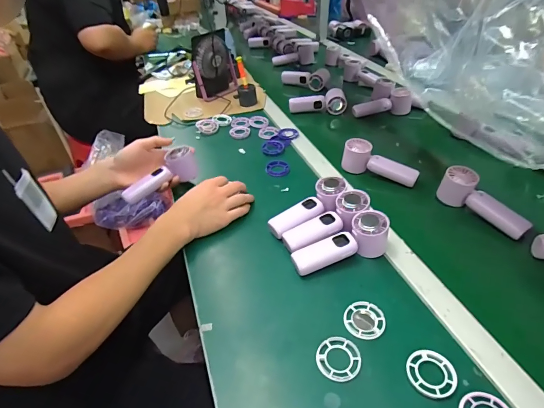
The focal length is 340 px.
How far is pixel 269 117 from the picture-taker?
95.3cm

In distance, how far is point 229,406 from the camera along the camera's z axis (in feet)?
1.237

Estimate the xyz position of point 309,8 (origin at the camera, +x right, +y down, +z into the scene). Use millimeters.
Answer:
(218, -1128, 1971)

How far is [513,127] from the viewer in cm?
28.5

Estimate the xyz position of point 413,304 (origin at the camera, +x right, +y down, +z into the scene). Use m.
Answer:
(0.193, 0.137, 0.464)

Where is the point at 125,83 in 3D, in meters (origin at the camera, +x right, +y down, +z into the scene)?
(-0.650, -0.536, 1.514)

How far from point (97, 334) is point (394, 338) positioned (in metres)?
0.372

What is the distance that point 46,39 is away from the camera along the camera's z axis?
1334 millimetres

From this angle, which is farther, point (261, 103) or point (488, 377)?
point (261, 103)

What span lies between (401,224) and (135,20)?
6.327ft

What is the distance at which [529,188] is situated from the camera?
0.761m

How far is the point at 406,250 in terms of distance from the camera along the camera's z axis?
0.541m

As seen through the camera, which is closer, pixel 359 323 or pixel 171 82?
pixel 359 323

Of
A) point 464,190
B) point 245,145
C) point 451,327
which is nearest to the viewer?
point 451,327

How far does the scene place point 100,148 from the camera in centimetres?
108.7

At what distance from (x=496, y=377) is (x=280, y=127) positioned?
690mm

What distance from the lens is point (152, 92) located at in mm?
1143

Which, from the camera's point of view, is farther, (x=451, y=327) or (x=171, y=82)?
(x=171, y=82)

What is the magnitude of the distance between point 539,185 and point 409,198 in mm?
303

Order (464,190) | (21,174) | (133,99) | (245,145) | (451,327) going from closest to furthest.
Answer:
(451,327) → (21,174) → (464,190) → (245,145) → (133,99)

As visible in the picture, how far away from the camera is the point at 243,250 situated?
0.567 metres

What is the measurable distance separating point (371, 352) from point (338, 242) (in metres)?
0.165

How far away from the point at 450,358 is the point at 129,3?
8.797 feet
